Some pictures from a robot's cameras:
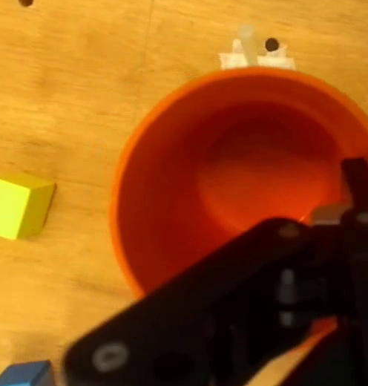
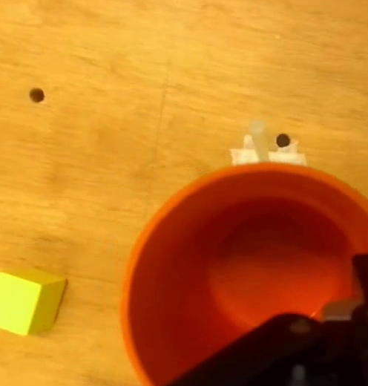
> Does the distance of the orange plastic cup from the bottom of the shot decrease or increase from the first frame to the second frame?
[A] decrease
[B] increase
[A]
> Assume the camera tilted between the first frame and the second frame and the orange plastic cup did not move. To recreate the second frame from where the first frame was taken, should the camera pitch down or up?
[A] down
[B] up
[B]
